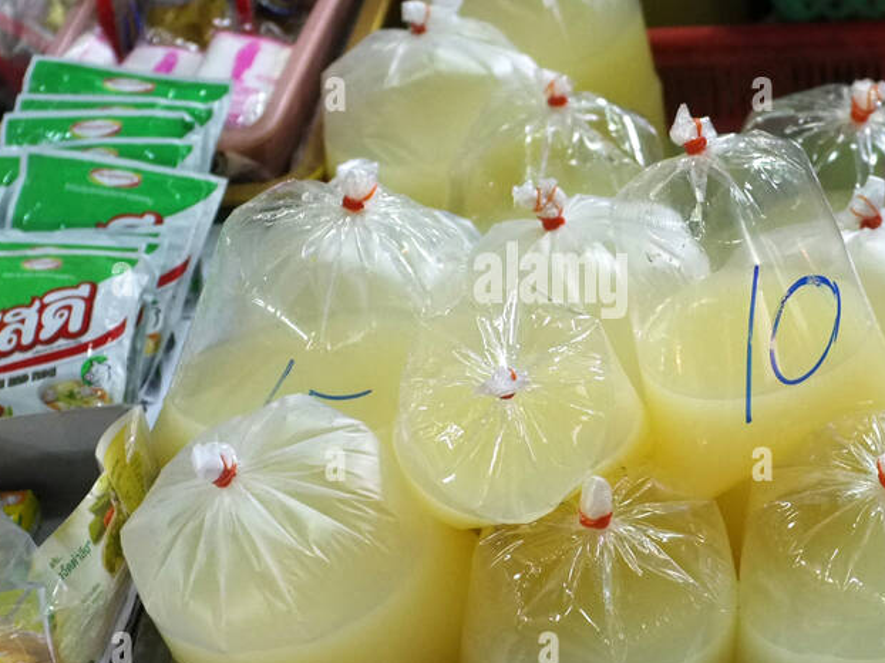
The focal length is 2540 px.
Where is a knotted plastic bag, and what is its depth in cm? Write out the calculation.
Position in the image: (751, 315)
Opposite edges: (743, 133), (759, 470)
Span in pixels = √((759 − 743)² + (470 − 133)²) = 337 px
Actual span ≈ 13.5 cm
Distance from the camera = focal length × actual span / span in pixels = 2540 × 13.5 / 337 = 101.8 cm
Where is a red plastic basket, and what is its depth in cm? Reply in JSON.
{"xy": [840, 57], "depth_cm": 137.3}
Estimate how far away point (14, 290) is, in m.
1.136
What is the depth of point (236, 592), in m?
0.976
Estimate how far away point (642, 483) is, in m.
1.024
